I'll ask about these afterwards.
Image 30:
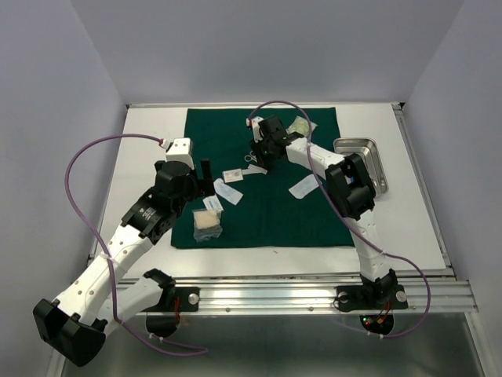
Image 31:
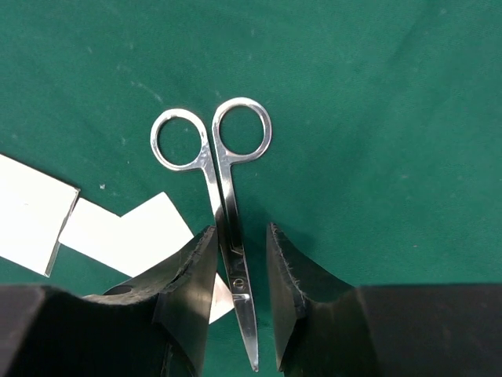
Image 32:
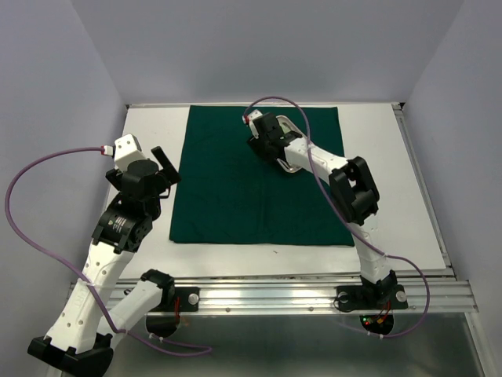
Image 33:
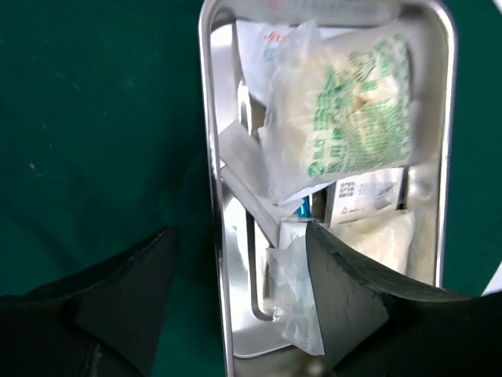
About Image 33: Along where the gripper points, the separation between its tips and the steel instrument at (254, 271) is 1.6 cm.
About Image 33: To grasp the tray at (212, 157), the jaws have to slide left.
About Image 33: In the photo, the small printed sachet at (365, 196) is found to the right of the gripper.
